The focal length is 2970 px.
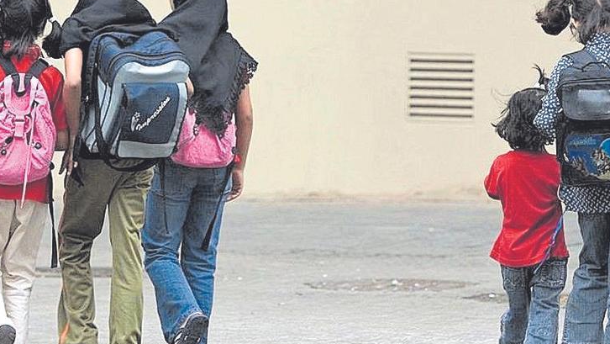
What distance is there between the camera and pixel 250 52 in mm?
31327

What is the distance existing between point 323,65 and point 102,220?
18113 mm

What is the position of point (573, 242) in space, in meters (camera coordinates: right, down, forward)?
(2.33, 0.61, 25.73)

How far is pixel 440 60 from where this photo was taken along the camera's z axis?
103 feet

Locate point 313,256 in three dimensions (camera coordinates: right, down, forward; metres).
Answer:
(0.07, 0.70, 24.72)

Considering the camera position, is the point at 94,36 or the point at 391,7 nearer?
the point at 94,36

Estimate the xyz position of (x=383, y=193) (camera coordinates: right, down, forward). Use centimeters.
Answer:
(84, 22, 3167)

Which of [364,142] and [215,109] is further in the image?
[364,142]

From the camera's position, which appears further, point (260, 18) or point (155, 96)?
point (260, 18)

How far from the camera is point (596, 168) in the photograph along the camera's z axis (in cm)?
1248

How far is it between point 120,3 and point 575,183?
2126 mm

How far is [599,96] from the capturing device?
40.6ft

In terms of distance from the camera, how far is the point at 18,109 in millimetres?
12610

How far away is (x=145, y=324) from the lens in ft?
58.1

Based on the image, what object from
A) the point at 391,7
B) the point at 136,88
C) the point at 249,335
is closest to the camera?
the point at 136,88

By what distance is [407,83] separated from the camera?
31.3m

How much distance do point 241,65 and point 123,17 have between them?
1.02 meters

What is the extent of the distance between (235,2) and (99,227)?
18152 mm

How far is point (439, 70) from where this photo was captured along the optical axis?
103ft

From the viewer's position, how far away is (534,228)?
1386 centimetres

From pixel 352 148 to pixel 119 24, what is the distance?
18784mm

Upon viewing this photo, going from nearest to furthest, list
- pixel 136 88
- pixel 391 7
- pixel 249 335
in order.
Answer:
pixel 136 88
pixel 249 335
pixel 391 7

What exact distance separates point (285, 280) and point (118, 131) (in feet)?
32.0
